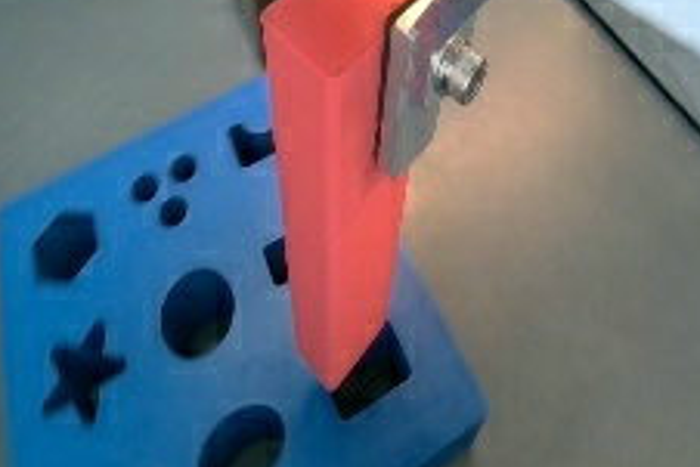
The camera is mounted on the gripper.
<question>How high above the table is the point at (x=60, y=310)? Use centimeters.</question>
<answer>5.0 centimeters</answer>
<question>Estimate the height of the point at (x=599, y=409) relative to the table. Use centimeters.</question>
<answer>0.0 centimeters</answer>
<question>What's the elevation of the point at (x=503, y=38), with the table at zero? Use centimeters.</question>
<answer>0.0 centimeters</answer>
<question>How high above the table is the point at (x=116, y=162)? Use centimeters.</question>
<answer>5.0 centimeters</answer>
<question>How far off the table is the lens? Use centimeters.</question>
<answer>30.1 centimeters</answer>
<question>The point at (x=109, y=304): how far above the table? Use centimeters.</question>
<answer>5.0 centimeters</answer>
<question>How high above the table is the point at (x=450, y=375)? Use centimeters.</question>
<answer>5.0 centimeters</answer>
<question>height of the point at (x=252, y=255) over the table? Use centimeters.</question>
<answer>5.0 centimeters</answer>
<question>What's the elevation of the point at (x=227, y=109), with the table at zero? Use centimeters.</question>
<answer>5.0 centimeters</answer>
